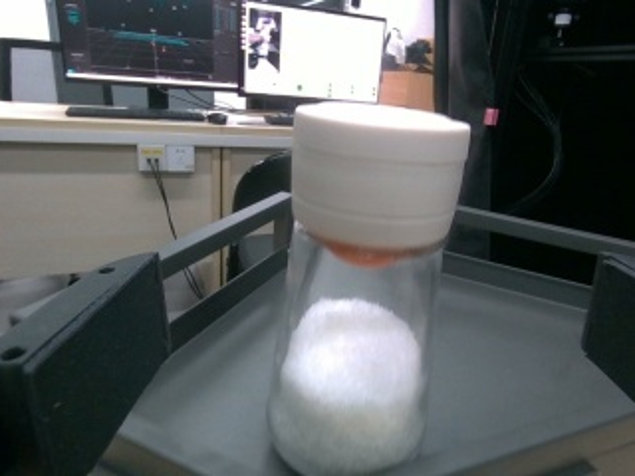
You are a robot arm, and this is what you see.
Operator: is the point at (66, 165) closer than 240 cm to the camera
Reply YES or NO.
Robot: YES
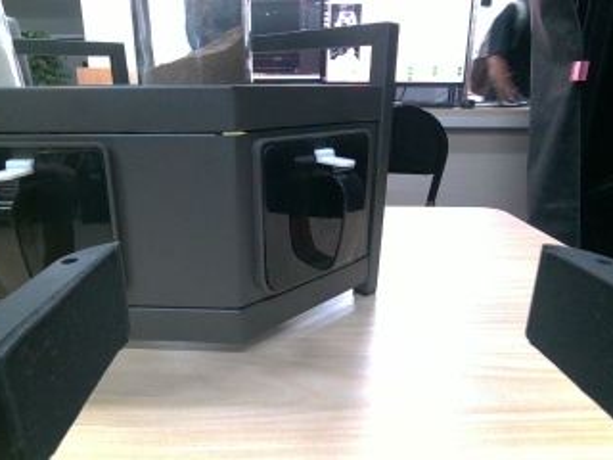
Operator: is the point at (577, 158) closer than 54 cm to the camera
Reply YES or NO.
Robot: NO
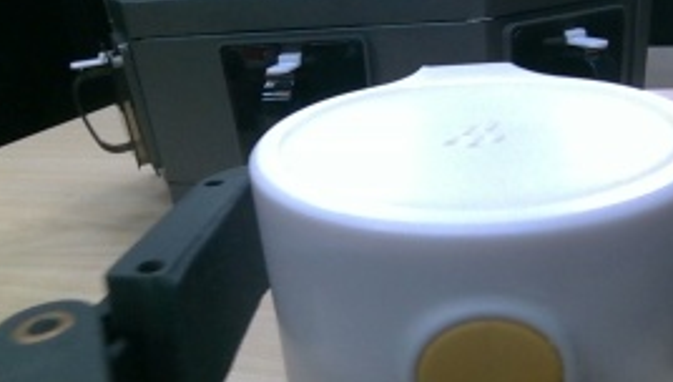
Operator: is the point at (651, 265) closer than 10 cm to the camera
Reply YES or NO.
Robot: YES
